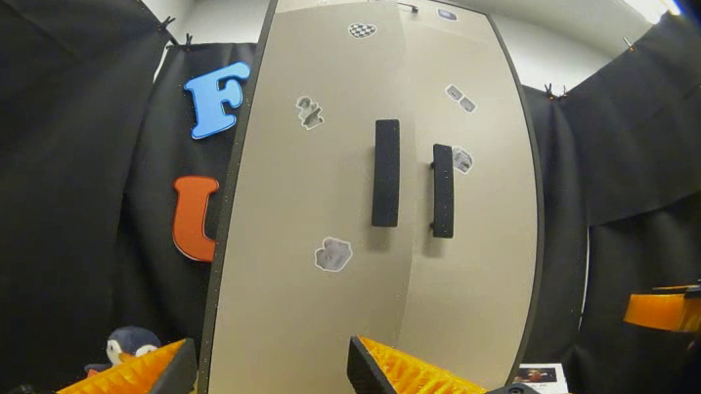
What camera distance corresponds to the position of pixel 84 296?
0.585 meters

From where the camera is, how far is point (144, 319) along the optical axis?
780 mm

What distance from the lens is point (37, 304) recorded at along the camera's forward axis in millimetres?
406

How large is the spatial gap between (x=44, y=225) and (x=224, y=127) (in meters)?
0.642

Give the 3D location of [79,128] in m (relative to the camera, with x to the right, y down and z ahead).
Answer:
(-0.704, -0.222, 0.582)

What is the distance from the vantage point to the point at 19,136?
0.373 meters

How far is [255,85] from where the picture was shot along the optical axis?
0.459 meters

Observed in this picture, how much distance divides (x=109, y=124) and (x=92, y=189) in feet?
0.788

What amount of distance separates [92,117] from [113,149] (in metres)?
0.148

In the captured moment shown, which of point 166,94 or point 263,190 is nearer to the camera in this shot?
point 263,190

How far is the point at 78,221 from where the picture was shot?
592 millimetres

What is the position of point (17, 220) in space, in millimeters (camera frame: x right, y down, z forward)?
(-700, 54, 377)

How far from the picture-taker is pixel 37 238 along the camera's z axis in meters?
0.438

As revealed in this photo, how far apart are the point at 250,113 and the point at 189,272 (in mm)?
671

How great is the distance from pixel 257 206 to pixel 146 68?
0.949 m

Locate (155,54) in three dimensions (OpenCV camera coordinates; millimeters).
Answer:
(-714, -653, 924)

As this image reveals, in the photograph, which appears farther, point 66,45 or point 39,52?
point 66,45

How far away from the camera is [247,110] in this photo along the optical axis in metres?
0.452

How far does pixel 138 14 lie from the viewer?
2.461ft

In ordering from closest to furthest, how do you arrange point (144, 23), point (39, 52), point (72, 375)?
point (39, 52) → point (72, 375) → point (144, 23)

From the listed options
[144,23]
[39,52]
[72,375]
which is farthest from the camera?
[144,23]

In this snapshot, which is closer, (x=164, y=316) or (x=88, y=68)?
(x=88, y=68)

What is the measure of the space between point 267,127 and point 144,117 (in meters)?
0.779
